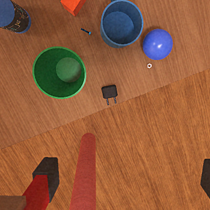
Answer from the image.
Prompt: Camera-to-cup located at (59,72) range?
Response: Roughly 42.2cm.

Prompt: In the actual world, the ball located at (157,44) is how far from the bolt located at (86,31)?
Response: Roughly 16.1cm.

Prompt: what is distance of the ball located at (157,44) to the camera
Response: Roughly 35.8cm.

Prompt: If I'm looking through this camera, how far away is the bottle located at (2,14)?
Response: Roughly 29.6cm.

